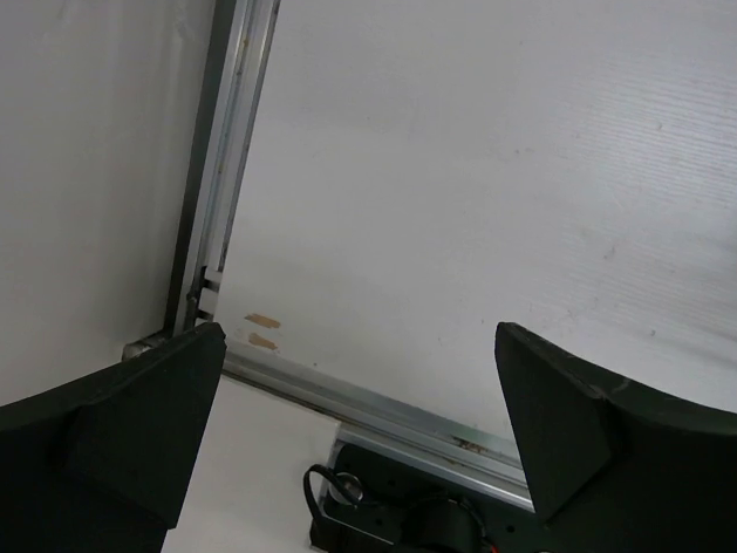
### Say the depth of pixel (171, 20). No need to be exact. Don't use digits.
thirty-six centimetres

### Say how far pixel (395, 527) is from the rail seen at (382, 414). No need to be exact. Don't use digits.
ten centimetres

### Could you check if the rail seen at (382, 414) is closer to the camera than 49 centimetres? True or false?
true

